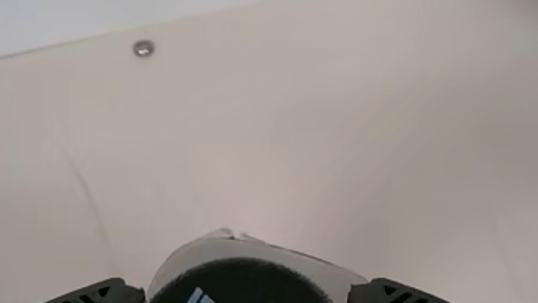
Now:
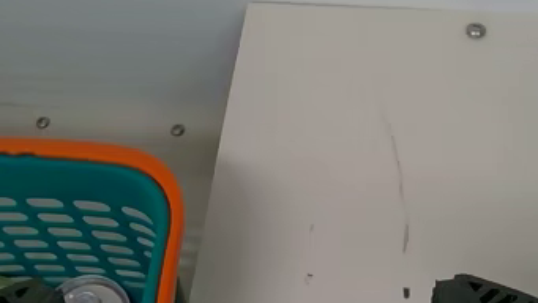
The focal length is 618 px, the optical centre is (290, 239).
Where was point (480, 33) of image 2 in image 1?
[148, 51]
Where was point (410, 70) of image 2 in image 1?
[88, 108]
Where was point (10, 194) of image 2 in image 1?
out of view
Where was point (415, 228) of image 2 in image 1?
[127, 274]
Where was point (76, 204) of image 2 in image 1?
out of view
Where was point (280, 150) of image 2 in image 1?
out of view
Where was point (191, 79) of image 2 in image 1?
out of view
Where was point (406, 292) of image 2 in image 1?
out of view
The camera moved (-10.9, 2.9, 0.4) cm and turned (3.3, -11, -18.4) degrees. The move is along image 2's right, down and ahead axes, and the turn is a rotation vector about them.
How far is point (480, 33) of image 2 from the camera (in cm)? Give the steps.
Match in image 1: (148, 51)
Lens distortion: small
Without the rotation = (148, 51) rotated by (-3.3, 11, 18.4) degrees = (327, 76)
Disparity in x = 327 − 480 = -153 px
Pixels from centre = 327 − 290 = 37 px
Depth = (focal length × move right − pixels from centre × move ahead) ÷ disparity = (618 × (-10.9) − 37 × 0.4) ÷ (-153) = (-6736.2 − 14.8) ÷ (-153) = -6751 ÷ (-153) = 44.1 cm
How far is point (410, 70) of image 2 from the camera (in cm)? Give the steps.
Match in image 1: (88, 108)
Lens distortion: small
Without the rotation = (88, 108) rotated by (-3.3, 11, 18.4) degrees = (256, 113)
Disparity in x = 256 − 410 = -154 px
Pixels from centre = 256 − 290 = -34 px
Depth = (focal length × move right − pixels from centre × move ahead) ÷ disparity = (618 × (-10.9) − (-34) × 0.4) ÷ (-154) = (-6736.2 − (-13.6)) ÷ (-154) = -6722.6 ÷ (-154) = 43.7 cm
